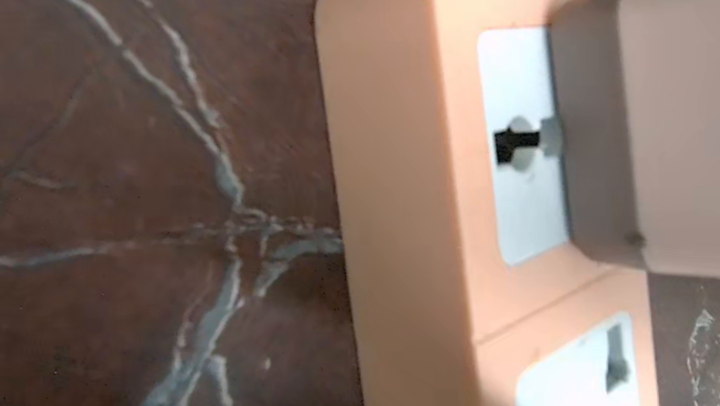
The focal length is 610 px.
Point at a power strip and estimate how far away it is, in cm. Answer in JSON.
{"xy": [503, 334], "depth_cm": 9.2}
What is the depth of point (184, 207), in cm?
9.3
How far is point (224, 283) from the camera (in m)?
0.097
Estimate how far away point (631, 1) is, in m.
0.087
